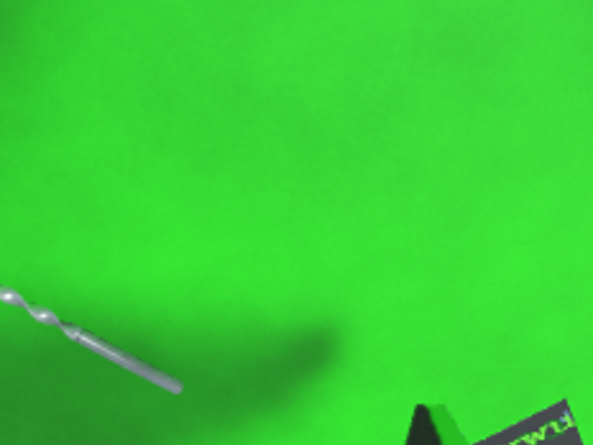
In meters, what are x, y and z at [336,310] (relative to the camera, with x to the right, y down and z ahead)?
(0.009, 0.019, 0.140)

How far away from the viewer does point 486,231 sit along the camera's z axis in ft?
0.435

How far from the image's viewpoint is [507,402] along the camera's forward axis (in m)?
0.162

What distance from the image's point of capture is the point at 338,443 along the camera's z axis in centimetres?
16.4

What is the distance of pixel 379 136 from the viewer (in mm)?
119

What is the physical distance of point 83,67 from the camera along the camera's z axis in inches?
4.18

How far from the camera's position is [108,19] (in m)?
0.102

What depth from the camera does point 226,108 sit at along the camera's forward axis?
113 millimetres

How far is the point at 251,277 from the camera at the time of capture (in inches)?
5.24

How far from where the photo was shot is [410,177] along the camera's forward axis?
0.124 meters
